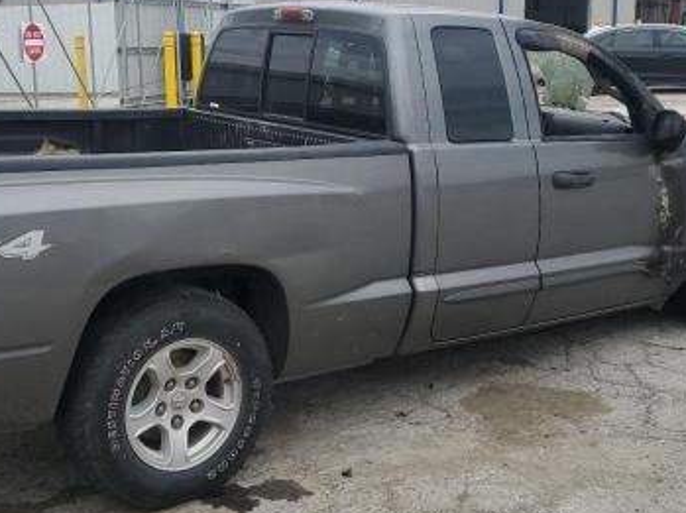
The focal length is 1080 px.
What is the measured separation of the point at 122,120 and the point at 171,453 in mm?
2435

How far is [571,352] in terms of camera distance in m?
5.91

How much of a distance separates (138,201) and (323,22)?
5.57ft

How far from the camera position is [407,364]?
567cm

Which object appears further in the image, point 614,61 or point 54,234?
point 614,61

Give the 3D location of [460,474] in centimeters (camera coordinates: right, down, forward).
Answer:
(47, 87, 434)

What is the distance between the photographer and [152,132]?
19.2 ft

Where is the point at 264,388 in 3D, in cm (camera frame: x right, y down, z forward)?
(-30, 50, 409)

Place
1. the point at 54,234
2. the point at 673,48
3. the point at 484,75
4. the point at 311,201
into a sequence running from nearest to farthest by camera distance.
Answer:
the point at 54,234, the point at 311,201, the point at 484,75, the point at 673,48

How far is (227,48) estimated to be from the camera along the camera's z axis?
5.62m

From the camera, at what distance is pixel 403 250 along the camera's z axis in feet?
14.7

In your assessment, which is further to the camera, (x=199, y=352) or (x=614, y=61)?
(x=614, y=61)

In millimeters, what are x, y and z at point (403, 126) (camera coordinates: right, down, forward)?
(250, -539, 4505)

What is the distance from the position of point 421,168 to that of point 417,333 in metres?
0.72

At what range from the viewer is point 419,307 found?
15.0 feet

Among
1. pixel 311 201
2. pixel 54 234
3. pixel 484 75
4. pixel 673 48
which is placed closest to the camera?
pixel 54 234

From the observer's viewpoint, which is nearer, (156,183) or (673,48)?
(156,183)

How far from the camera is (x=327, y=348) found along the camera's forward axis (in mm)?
4380

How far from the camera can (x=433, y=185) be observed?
4526 millimetres

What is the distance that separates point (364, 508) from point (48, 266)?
1.50 meters

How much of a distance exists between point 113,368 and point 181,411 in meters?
0.39

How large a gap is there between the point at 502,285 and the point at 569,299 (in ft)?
1.76

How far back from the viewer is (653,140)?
215 inches
